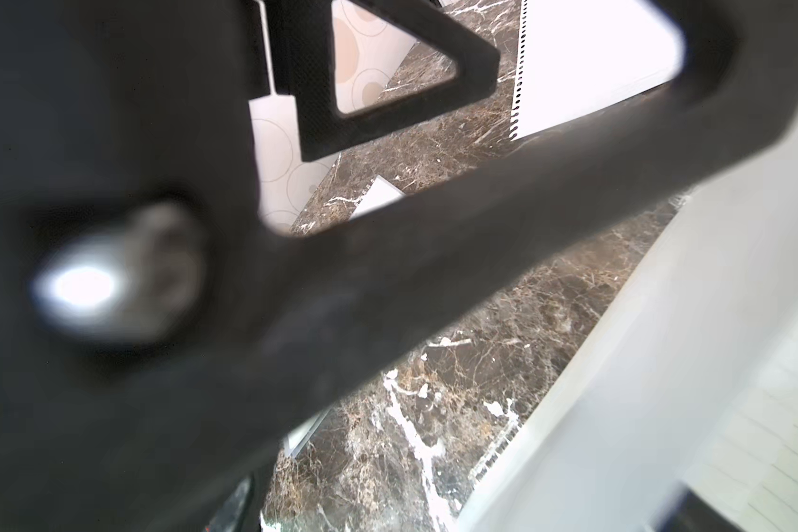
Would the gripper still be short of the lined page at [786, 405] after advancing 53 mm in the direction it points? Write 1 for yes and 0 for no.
0

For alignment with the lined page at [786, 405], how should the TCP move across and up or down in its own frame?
right 153 mm; down 30 mm

